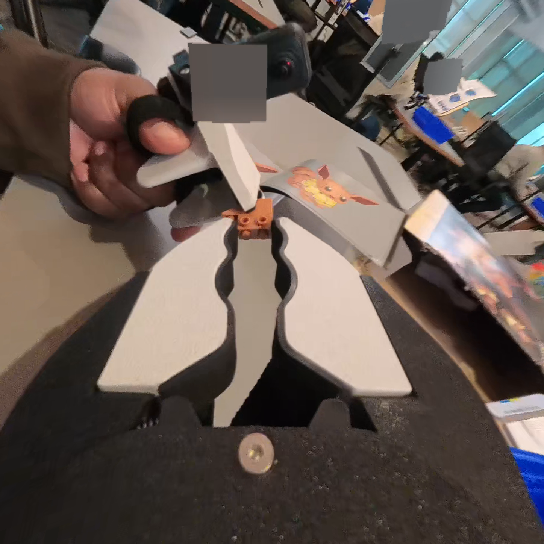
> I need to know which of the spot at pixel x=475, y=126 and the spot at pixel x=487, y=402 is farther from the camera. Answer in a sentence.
Depth comparison of the spot at pixel x=475, y=126 and the spot at pixel x=487, y=402: the farther is the spot at pixel x=475, y=126.
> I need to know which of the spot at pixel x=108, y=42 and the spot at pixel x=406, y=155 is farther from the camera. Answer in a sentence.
Depth comparison of the spot at pixel x=108, y=42 and the spot at pixel x=406, y=155: the farther is the spot at pixel x=406, y=155.
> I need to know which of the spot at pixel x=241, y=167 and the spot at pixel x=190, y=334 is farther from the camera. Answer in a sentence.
Depth comparison of the spot at pixel x=241, y=167 and the spot at pixel x=190, y=334: the farther is the spot at pixel x=241, y=167.
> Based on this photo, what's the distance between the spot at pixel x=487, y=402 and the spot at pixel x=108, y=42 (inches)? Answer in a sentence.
The spot at pixel x=487, y=402 and the spot at pixel x=108, y=42 sit about 26.3 in from each other.
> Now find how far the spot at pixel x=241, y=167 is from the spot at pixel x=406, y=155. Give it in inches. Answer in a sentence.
The distance of the spot at pixel x=406, y=155 from the spot at pixel x=241, y=167 is about 208.4 in.
